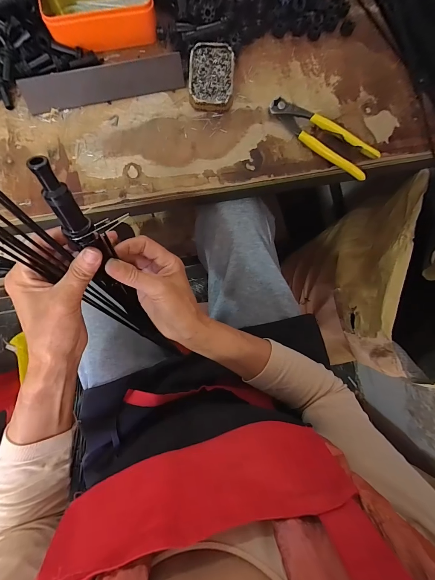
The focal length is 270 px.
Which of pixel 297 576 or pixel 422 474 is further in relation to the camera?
pixel 422 474

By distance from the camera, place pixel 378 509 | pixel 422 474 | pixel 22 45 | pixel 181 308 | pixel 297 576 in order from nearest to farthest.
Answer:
pixel 297 576, pixel 378 509, pixel 181 308, pixel 22 45, pixel 422 474

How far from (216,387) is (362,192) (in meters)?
0.733

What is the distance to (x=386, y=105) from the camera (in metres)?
0.389

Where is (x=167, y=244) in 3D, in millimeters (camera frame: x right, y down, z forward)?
(-203, -185, 1102)

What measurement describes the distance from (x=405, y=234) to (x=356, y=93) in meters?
0.224

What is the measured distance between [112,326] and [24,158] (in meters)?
0.267

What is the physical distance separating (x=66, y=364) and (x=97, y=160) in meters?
0.278

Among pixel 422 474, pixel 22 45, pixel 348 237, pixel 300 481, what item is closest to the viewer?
pixel 300 481

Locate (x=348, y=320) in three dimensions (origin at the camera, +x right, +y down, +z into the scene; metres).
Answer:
(0.256, 0.060, 0.529)

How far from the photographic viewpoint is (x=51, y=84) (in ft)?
1.196

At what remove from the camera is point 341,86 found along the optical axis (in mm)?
392

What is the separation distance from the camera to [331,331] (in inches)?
37.43

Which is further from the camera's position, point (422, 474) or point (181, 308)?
point (422, 474)

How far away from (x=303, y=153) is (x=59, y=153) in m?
0.340

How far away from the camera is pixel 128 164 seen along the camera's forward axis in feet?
1.234

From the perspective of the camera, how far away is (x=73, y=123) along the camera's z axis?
377mm

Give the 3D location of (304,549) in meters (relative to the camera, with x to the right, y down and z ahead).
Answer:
(0.053, 0.159, 0.165)

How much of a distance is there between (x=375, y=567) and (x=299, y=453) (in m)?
0.083

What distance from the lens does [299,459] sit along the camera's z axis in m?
0.224

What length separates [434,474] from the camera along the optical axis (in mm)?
755

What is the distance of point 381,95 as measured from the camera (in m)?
0.393

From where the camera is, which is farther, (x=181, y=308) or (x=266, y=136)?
(x=266, y=136)
